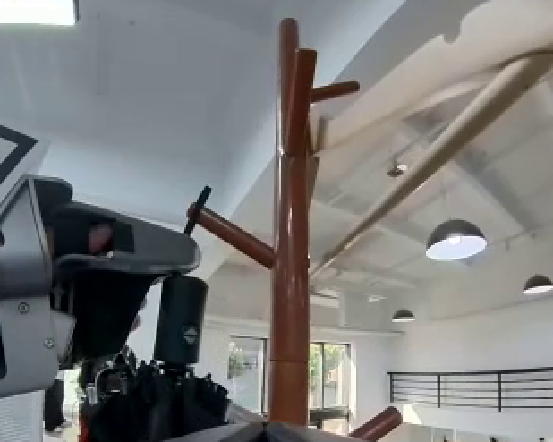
> Estimate the depth separation of the point at 342,373 relative to the point at 95,269. Measure in m. Roughly is fine.
5.9 m
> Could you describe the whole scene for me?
A glossy brown wooden stand with angled pegs rises in the middle of a bright room with white walls and a high, sloping ceiling. Grey and black robotic hardware fills the left side, with a dark object hanging near one of the pegs. Dome-shaped pendant lamps, windows and a black railing appear in the background.
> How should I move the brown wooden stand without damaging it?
Hold it by the thick central post rather than the thin pegs, and keep it upright.
> Determine whether the point at 505,314 or the point at 135,102 is closer to the camera.
The point at 135,102
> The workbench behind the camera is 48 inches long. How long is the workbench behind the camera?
48 inches
> What's the z-distance of the pole at pixel 287,228 from the camera (m)? Roughly is fine.
0.2 m
> Checking: how far is the point at 233,92 from the pole at pixel 287,228 (m)? Roughly is fine.
2.7 m
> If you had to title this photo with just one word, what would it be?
Loft
